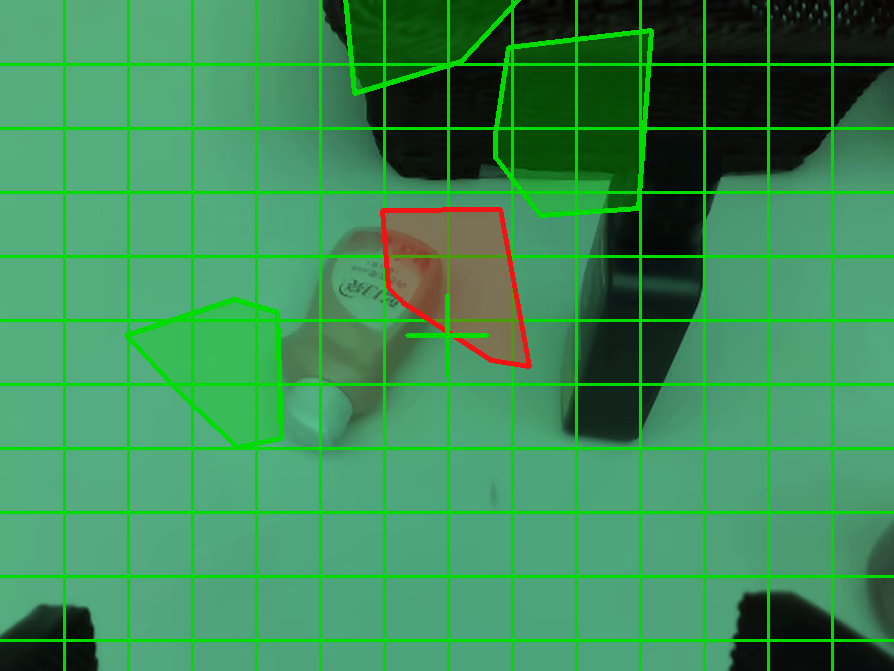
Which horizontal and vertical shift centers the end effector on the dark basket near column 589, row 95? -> right by 9.7 cm; up by 2.2 cm
